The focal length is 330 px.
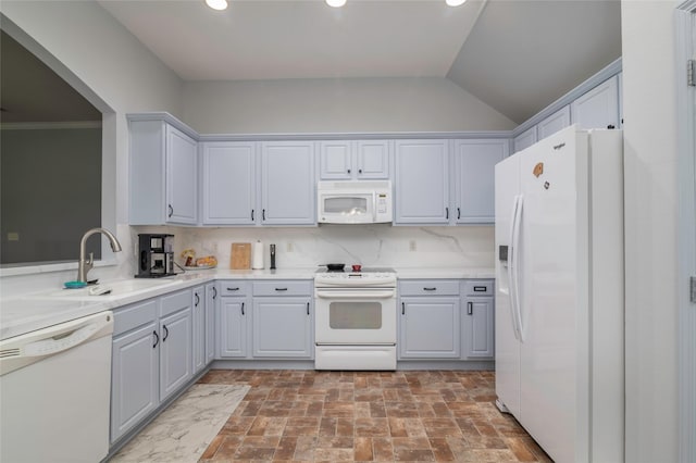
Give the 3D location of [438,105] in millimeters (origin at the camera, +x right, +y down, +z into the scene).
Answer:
(1043, -1443, 3822)

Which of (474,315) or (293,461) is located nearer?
(293,461)

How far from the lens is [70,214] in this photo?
3.22m

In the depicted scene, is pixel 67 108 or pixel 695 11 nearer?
pixel 695 11

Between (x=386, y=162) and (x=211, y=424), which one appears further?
(x=386, y=162)

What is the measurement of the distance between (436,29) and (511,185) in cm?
168

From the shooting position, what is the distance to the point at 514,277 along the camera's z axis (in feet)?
6.82

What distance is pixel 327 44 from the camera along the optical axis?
3158 mm

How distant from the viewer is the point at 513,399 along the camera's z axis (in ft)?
7.26

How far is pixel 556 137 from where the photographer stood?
1731mm

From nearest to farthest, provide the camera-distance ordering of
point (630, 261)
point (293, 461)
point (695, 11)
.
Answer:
point (695, 11)
point (630, 261)
point (293, 461)

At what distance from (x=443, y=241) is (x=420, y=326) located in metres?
1.09

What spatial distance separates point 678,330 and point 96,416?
2.69 meters

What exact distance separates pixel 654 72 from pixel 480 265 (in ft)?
8.40

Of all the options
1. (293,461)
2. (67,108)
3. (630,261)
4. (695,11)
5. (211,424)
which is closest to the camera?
(695,11)

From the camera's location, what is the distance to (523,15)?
2492 mm

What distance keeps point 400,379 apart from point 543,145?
2.22 meters

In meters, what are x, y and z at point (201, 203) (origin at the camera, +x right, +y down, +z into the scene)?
(-1.55, -0.29, 3.52)

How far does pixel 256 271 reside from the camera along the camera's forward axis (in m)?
3.54

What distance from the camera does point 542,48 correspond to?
8.68 feet

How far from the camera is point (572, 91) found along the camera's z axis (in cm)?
251

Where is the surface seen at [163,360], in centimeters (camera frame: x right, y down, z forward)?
(-130, 91, 235)

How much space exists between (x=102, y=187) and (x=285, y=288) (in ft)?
5.79
